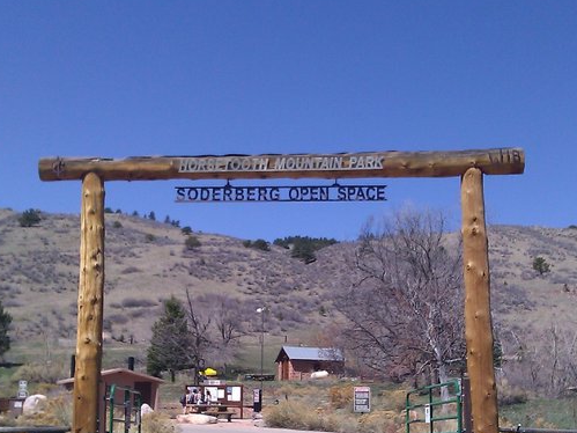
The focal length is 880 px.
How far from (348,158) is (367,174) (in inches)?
14.5

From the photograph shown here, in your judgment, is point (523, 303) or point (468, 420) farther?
point (523, 303)

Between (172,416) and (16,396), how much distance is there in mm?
7397

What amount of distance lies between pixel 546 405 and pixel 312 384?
69.1 ft

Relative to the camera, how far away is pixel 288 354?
5860 centimetres

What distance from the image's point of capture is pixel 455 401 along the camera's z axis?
12.9m

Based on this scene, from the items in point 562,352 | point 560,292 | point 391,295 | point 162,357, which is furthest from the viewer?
point 560,292

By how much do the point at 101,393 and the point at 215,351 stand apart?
1929 inches

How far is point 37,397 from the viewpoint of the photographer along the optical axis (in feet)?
97.6

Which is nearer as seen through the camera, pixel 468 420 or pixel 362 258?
pixel 468 420

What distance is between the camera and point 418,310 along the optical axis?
3082cm

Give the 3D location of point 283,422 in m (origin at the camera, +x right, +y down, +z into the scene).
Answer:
(-0.17, 7.31, 31.14)

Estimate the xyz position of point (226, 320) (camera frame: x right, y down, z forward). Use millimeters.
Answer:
(-4377, 7255, 61658)

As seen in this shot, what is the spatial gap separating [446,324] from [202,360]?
28925 mm

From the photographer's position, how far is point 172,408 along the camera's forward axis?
42.7 meters

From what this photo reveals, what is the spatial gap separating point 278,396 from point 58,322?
2990 cm

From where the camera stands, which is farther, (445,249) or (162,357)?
(162,357)

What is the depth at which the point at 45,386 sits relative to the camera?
4113 centimetres

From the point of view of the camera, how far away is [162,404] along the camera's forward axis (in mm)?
44211

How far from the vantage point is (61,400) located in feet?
72.0

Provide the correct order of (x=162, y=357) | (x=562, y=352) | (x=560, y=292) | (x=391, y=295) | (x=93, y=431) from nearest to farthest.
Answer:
(x=93, y=431) < (x=391, y=295) < (x=562, y=352) < (x=162, y=357) < (x=560, y=292)

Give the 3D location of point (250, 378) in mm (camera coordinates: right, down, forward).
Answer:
(-2526, 10669, 57998)

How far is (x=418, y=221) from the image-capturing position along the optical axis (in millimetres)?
32627
